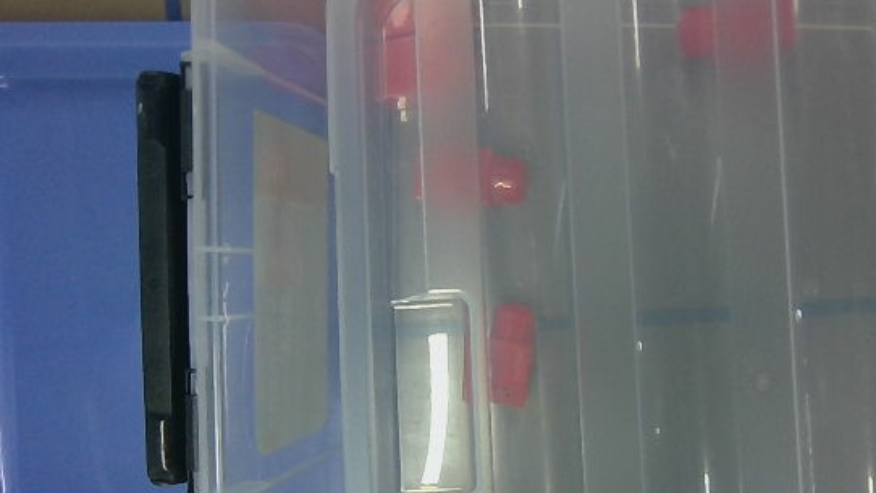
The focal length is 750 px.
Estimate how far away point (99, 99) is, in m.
0.456
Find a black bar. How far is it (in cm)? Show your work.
Pixel: (160, 277)
Opposite edges: (158, 73), (171, 483)
Size in the image = sqrt((171 - 158)**2 + (483 - 73)**2) = 410 px
Physical size ~ 17.0 cm
Depth = focal length * physical size / size in the image = 750 * 17.0 / 410 = 31.1 cm
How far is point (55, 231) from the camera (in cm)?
46.6
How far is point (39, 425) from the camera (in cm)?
47.7
